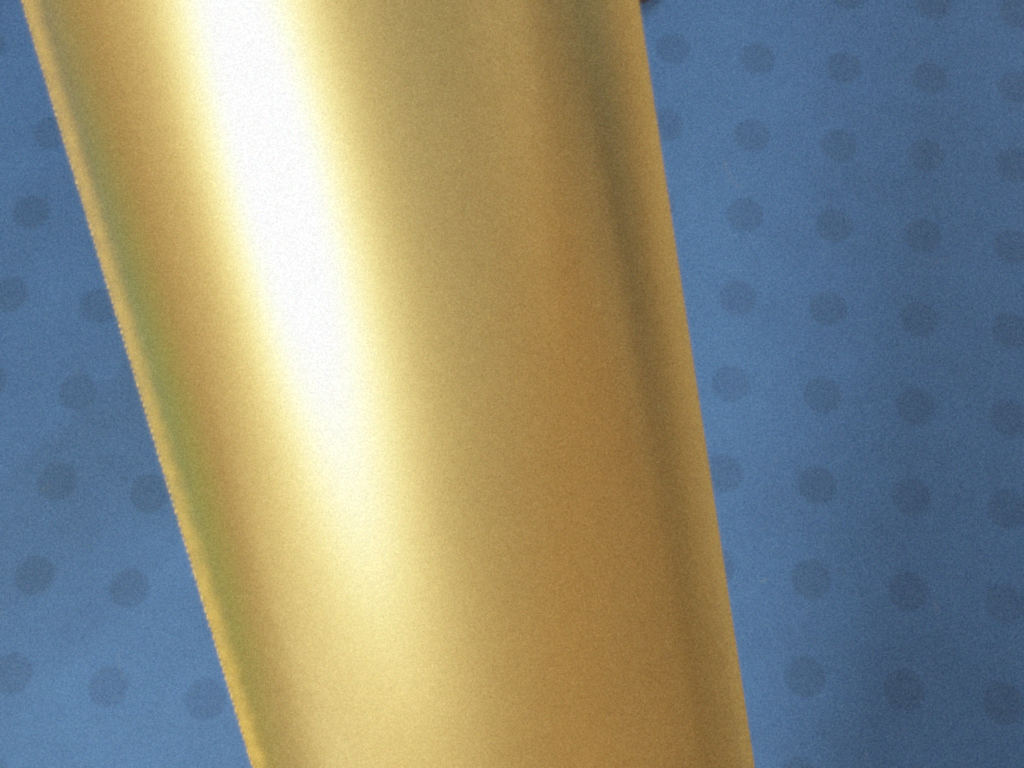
Input: Please tell me the depth of the spot at pixel (824, 125) as seen from the camera.
A. 51 centimeters B. 76 centimeters
Output: A. 51 centimeters
Input: From this vantage point, how far off is the spot at pixel (622, 701)?
A. 19 centimeters B. 13 centimeters
Output: B. 13 centimeters
Input: Based on this photo, what's the distance between the spot at pixel (907, 98) and the spot at pixel (282, 533)?
A. 45 centimeters B. 97 centimeters
Output: A. 45 centimeters
Input: How far would I have to move to get from the spot at pixel (478, 249) to the spot at pixel (824, 125) in a straight line?
A. 43 centimeters B. 26 centimeters C. 16 centimeters
Output: A. 43 centimeters
Input: depth from camera for the spot at pixel (410, 339)
A. 24 centimeters B. 16 centimeters C. 8 centimeters D. 11 centimeters
Output: D. 11 centimeters
Input: is the spot at pixel (629, 48) nearer to camera compared to the spot at pixel (907, 98)
A. No B. Yes
Output: B. Yes
Input: How far off is the spot at pixel (282, 533) from whoever took this picture?
A. 36 centimeters B. 21 centimeters C. 12 centimeters
Output: C. 12 centimeters
Input: Depth estimate for the spot at pixel (478, 249), please.
A. 11 centimeters B. 6 centimeters
Output: A. 11 centimeters
